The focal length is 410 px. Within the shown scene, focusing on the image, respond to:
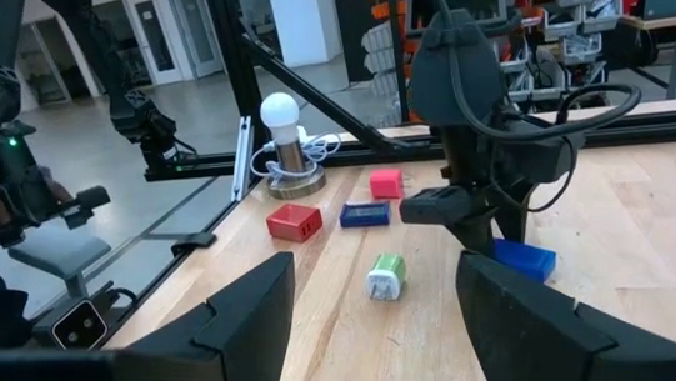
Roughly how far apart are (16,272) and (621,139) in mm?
2651

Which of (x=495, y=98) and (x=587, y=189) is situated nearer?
(x=495, y=98)

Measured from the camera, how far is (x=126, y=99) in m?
0.72

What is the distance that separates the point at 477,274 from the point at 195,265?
0.46m

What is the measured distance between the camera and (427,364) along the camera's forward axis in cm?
30.5

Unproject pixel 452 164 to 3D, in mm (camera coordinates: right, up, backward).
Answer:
(98, 22, -347)

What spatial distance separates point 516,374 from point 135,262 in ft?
8.07

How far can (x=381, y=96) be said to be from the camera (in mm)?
2799

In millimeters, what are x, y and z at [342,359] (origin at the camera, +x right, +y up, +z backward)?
(4, -136, -323)

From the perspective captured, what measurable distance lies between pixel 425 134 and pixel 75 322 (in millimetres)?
574

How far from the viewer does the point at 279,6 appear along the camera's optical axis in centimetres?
512.0

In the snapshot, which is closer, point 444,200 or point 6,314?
point 444,200

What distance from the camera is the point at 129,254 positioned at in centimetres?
232.2

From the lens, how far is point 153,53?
16.979 ft

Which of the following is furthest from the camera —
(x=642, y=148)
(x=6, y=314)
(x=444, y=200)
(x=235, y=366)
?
(x=6, y=314)

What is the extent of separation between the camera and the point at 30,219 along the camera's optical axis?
44.6 cm

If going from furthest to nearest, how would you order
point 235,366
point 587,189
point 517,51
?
point 517,51
point 587,189
point 235,366

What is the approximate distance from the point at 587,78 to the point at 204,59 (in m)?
4.61

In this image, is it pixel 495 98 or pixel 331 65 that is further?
pixel 331 65

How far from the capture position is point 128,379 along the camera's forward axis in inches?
1.43

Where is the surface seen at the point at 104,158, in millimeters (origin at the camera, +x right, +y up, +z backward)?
(-2418, 334, -4164)

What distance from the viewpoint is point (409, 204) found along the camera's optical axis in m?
0.34

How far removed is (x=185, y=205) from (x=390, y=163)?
246.2 cm
